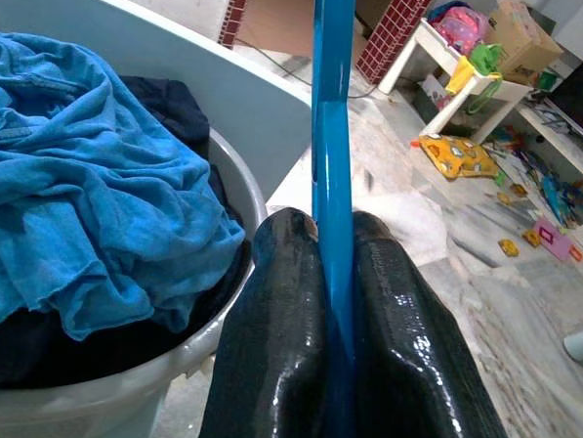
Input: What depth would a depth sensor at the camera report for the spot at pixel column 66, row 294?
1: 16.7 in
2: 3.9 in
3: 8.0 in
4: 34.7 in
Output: 3: 8.0 in
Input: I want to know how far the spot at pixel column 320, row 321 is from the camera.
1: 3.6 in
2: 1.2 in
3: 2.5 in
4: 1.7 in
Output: 3: 2.5 in
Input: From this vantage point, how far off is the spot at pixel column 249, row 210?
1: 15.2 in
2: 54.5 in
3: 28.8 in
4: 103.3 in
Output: 1: 15.2 in
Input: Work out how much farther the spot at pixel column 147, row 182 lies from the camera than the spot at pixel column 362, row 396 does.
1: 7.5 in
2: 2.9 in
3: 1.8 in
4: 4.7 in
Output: 1: 7.5 in
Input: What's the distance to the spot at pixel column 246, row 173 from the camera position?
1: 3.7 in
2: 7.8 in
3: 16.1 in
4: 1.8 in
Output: 3: 16.1 in
